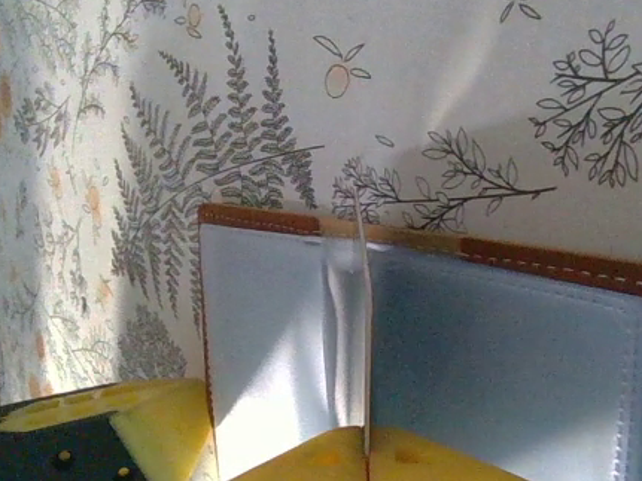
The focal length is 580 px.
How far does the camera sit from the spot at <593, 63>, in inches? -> 3.6 in
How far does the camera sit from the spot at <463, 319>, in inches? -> 4.3 in
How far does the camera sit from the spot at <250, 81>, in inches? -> 6.6 in
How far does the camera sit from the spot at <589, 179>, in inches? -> 3.7 in
